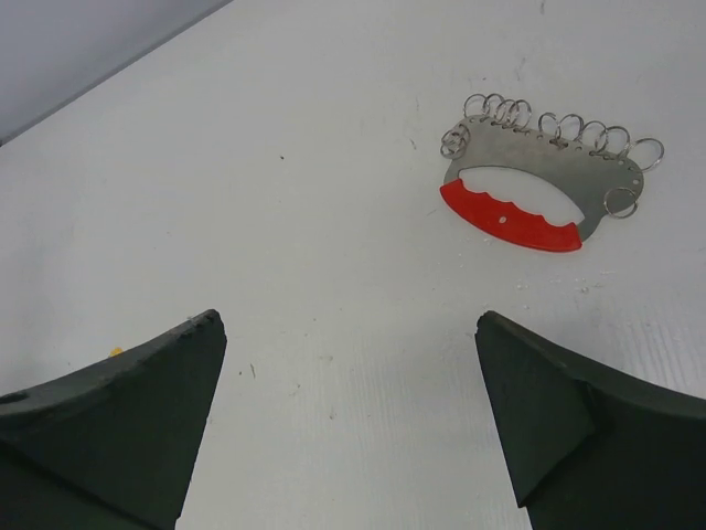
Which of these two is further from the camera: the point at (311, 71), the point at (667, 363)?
point at (311, 71)
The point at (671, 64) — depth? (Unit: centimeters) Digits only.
29.9
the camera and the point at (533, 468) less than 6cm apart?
No.
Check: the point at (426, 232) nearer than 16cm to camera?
No.
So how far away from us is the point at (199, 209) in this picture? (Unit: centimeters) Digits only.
50.3
